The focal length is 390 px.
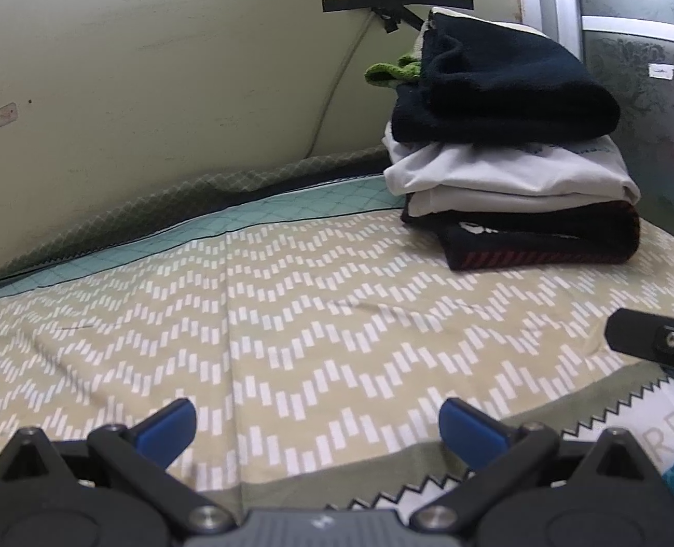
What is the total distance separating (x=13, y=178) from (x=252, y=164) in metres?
0.329

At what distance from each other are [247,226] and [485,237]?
0.776ft

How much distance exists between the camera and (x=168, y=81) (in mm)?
404

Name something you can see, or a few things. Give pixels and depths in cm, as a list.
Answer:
- wall (105, 85): 37.3 cm
- green knitted scrap (391, 70): 37.3 cm
- bed (105, 349): 22.9 cm

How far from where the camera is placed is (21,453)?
63 mm

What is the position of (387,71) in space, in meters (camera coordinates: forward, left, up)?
(0.382, -0.057, 0.222)

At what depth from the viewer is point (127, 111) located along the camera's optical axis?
15.69 inches

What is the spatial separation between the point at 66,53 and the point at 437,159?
1.473 ft

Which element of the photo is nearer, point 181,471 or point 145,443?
point 145,443

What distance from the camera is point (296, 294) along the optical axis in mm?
270

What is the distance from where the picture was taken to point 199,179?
462 millimetres

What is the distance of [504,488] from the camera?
0.064m

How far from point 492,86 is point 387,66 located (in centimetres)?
14.8

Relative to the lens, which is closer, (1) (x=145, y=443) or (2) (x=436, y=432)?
(1) (x=145, y=443)

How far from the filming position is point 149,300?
28.4cm

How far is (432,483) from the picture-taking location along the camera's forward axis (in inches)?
5.23

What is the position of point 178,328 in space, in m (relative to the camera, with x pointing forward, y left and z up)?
(0.244, 0.107, -0.036)

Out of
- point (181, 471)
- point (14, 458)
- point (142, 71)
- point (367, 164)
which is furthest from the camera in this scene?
point (367, 164)
